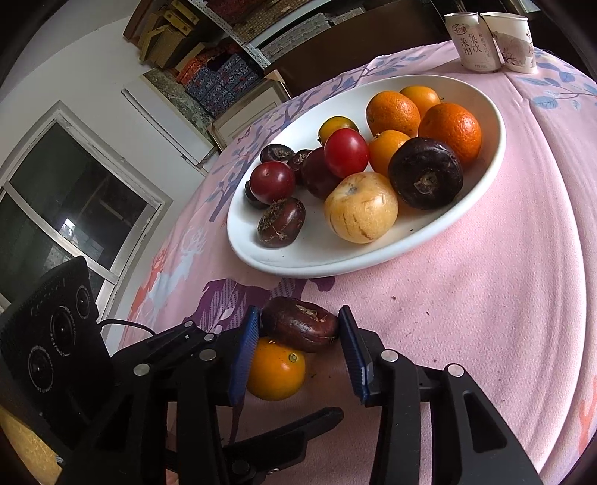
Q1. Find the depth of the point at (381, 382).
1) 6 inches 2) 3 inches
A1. 2

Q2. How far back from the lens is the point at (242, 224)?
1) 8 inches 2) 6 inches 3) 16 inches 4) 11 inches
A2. 1

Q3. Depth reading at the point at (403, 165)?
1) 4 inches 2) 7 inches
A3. 1

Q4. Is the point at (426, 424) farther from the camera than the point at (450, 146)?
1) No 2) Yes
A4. 1

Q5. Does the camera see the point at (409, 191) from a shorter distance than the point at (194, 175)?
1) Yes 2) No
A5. 1

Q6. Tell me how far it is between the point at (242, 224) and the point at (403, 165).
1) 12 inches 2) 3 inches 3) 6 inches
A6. 3

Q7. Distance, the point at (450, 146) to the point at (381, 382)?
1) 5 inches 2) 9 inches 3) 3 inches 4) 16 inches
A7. 1

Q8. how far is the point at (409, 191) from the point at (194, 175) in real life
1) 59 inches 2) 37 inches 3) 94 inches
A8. 1

